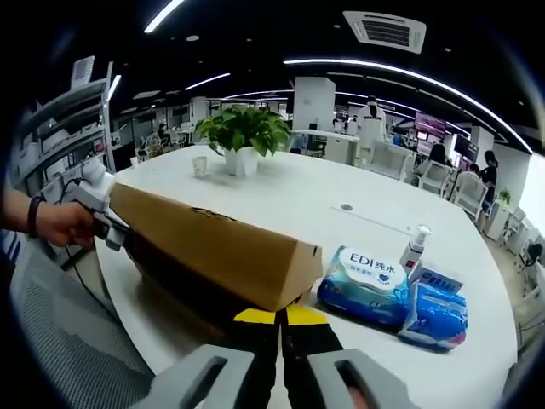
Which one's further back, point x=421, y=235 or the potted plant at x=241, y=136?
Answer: the potted plant at x=241, y=136
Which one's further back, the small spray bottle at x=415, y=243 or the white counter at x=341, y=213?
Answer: the white counter
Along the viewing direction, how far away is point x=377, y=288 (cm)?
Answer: 20.2cm.
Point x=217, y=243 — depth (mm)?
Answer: I'd say 106mm.
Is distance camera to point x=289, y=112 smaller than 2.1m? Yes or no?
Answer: no
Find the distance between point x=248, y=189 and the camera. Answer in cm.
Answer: Around 61.8cm.
